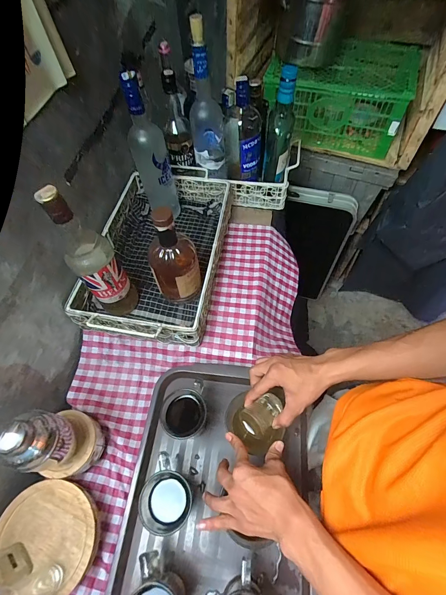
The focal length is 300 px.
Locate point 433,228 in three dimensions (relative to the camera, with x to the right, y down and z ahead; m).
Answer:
(0.726, -0.237, 1.027)

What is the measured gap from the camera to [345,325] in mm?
1399

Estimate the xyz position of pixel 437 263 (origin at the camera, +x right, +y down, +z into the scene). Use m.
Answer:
(0.800, -0.128, 1.111)

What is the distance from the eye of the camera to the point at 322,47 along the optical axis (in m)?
0.84

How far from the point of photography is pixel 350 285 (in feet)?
4.82

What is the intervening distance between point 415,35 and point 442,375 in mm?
1179

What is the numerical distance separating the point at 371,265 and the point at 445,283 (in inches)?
11.30

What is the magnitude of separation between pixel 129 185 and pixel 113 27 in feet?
0.95

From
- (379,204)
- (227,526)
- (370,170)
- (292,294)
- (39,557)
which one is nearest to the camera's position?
(227,526)

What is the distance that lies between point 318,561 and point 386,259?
1.27m

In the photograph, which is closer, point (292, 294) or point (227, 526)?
point (227, 526)

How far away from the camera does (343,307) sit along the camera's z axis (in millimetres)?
1438

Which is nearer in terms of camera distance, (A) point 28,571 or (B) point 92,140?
(A) point 28,571

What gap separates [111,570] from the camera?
0.46 m

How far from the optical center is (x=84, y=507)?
0.45 metres

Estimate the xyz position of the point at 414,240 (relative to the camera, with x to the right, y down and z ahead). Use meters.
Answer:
(0.692, -0.205, 1.074)

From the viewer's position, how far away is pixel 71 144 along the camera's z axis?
0.53 m

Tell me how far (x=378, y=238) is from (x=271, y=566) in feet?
3.77

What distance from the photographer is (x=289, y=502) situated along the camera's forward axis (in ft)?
1.12

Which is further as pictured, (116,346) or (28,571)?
(116,346)

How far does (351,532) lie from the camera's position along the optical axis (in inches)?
11.90

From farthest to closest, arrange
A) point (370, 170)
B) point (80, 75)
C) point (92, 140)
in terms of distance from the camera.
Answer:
point (370, 170) → point (92, 140) → point (80, 75)

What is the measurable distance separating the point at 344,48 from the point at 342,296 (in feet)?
3.19
